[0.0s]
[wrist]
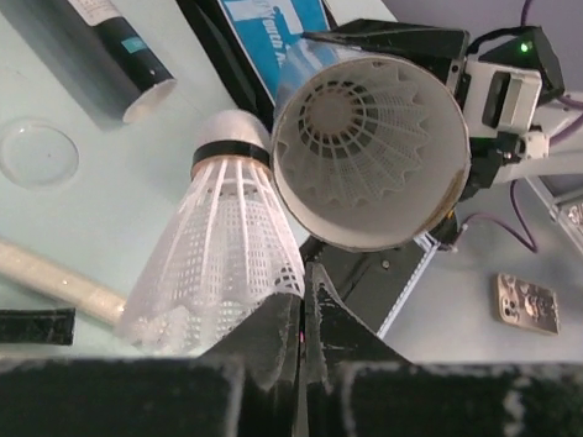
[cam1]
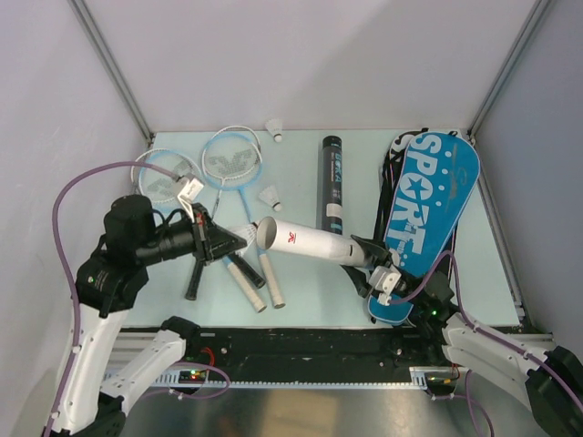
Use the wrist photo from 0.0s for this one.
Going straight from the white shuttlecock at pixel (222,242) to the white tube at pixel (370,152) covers 0.084 m.
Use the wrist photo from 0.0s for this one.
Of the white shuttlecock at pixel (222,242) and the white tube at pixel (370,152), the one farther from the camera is the white tube.
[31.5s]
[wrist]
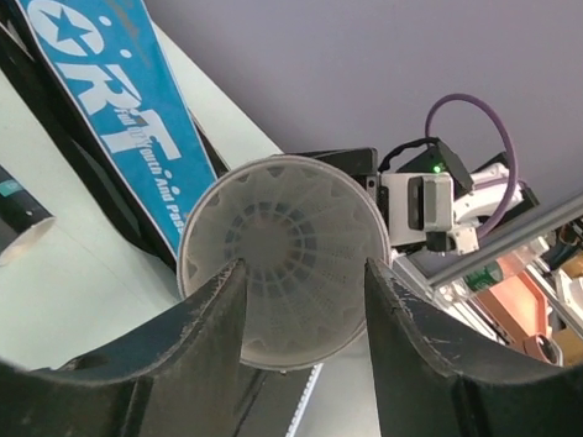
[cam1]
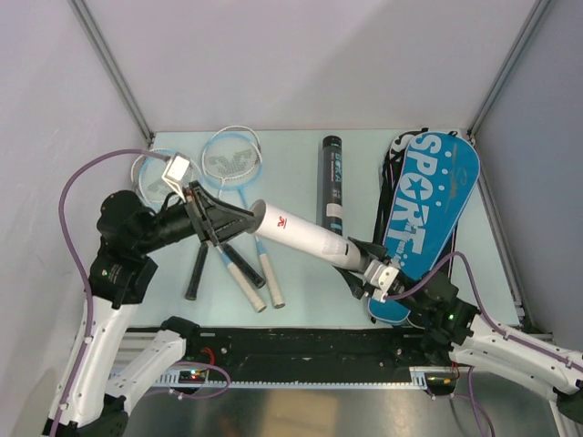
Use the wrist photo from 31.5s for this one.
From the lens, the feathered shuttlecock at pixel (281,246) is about 0.158 m away.
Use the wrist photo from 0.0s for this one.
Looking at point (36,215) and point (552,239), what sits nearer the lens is point (36,215).
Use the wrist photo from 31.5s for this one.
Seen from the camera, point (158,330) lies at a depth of 0.090 m.
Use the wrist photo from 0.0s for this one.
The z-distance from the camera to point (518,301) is 0.720 m.
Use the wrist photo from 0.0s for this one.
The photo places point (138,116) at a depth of 0.503 m.
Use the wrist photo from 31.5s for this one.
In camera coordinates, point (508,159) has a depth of 0.664 m.
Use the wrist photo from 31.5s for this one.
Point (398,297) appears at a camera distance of 0.108 m.
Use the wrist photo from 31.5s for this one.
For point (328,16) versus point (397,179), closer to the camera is point (397,179).
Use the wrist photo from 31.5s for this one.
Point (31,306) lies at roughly 0.479 m from the camera.
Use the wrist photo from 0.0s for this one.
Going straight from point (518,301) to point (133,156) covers 0.585 m.
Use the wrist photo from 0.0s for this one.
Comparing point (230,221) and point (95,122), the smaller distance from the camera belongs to point (230,221).
